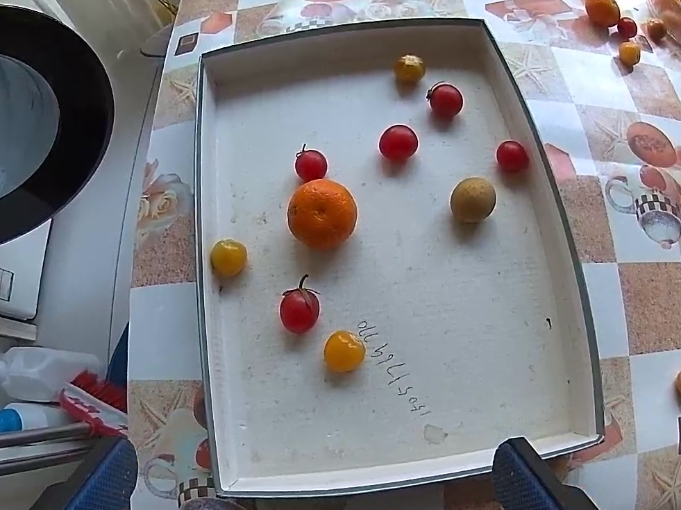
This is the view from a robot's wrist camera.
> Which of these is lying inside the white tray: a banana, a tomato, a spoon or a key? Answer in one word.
Tomato
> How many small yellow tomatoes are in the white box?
There are three small yellow tomatoes in the box.
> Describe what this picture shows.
A shallow white box holding small red and yellow tomatoes, an orange citrus fruit and a brownish round object sits on a patterned tablecloth, seen from above.
